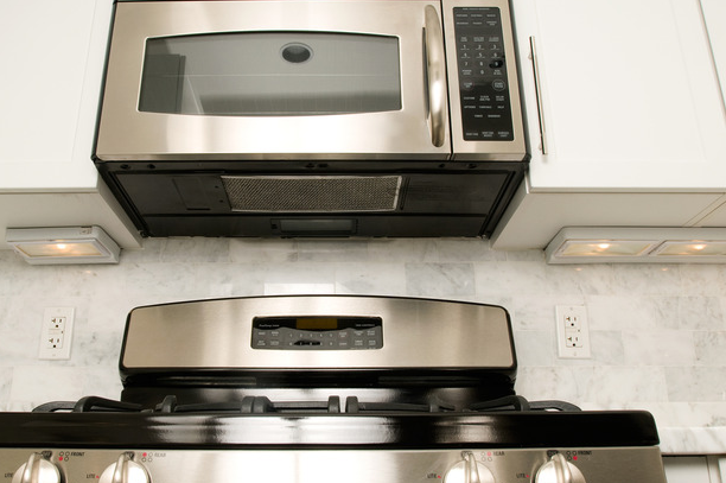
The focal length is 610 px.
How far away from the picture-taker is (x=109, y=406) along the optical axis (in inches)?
36.4

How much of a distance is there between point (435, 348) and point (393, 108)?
19.4 inches

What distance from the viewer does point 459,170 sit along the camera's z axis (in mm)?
1234

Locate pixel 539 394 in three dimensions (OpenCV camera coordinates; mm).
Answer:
(405, 353, 1432)

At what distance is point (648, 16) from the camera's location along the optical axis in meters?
1.34

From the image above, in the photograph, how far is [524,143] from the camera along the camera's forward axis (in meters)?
1.21

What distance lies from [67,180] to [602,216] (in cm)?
112

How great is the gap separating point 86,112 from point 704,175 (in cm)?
123

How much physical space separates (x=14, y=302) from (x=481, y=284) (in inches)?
45.5

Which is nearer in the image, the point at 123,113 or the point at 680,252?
the point at 123,113

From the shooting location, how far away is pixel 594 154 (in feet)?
4.02

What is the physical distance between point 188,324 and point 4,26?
757 millimetres

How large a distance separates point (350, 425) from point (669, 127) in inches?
36.3

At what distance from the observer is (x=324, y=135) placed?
118 centimetres

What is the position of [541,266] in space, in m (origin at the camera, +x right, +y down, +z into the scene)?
(0.44, 0.06, 1.56)

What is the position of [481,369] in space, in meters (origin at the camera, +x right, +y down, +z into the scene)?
(0.24, 0.26, 1.25)

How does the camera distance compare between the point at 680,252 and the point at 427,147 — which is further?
the point at 680,252

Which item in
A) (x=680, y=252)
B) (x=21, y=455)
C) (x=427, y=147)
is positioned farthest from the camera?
(x=680, y=252)

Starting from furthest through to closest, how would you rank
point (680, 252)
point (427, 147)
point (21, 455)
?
point (680, 252), point (427, 147), point (21, 455)

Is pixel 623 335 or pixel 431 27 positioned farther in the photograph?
pixel 623 335

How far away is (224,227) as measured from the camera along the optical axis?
57.3 inches

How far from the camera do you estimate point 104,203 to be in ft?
4.12

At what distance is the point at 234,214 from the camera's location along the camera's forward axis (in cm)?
139
